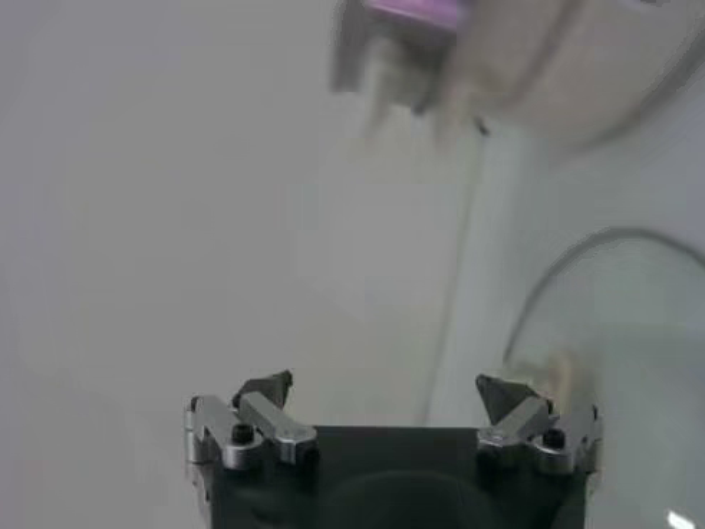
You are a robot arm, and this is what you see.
* **d(the surface at (195, 45), the surface at (164, 107)):** 10.2 cm
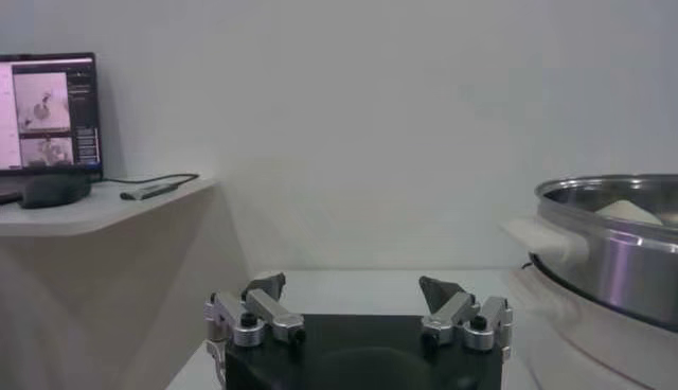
* **d(the surface at (504, 67), the surface at (385, 232)):** 37.7 cm
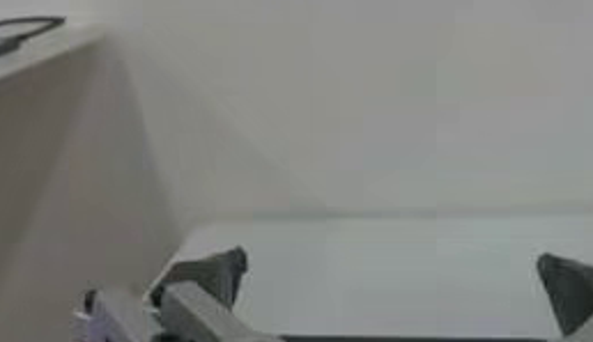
* **d(the surface at (396, 177), the surface at (557, 74)):** 17.7 cm
